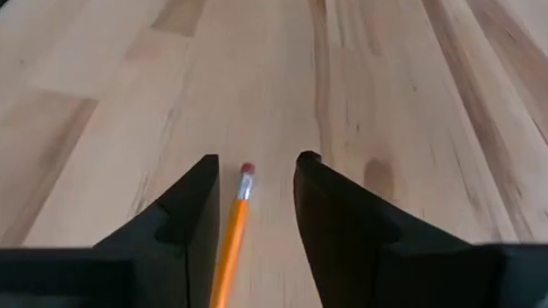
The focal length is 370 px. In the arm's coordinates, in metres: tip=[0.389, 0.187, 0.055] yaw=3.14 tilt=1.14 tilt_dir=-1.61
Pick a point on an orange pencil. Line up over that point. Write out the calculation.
Orange pencil: pixel (225, 270)
Spot straight below the gripper: (241, 255)
Gap right in the picture ≈ -0.006 m
Gap up in the picture ≈ -0.007 m
Picture right, in the arm's axes = (cos(yaw), sin(yaw)) = (cos(3.14), sin(3.14)) = (-1.000, 0.002)
Picture up, in the arm's axes = (-sin(yaw), cos(yaw)) = (-0.002, -1.000)
Move = gap right · picture right + gap up · picture up = -0.006 · (-1.000, 0.002) + (-0.007) · (-0.002, -1.000) = (0.006, 0.007) m
New position = tip + move = (0.389, 0.187) + (0.006, 0.007) = (0.395, 0.194) m
Length of the move = √(0.006² + 0.007²) = 0.009 m
Lined up before moving (within 0.02 m)? 0.009 < 0.02, so yes
